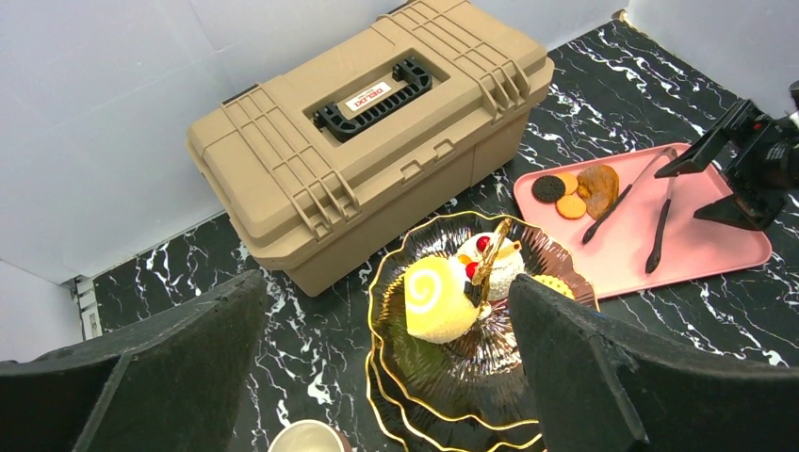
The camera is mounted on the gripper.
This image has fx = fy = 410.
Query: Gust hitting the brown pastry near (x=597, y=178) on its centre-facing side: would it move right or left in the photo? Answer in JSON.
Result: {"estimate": "right"}
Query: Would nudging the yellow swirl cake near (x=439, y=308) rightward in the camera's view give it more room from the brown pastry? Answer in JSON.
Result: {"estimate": "no"}
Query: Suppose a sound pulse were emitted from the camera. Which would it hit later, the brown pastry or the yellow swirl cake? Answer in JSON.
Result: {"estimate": "the brown pastry"}
